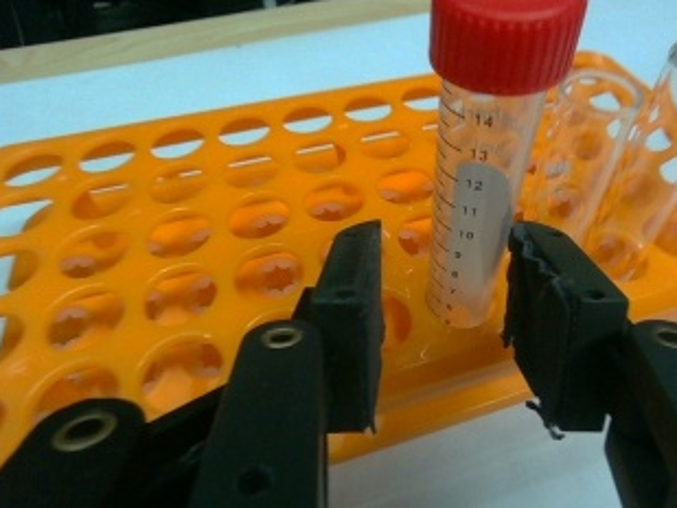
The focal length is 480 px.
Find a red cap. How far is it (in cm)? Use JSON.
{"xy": [505, 31], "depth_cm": 6.0}
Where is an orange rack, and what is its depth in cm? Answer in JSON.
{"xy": [141, 233], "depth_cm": 13.6}
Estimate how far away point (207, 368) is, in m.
0.116
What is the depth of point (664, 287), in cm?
12.4
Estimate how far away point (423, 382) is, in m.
0.111
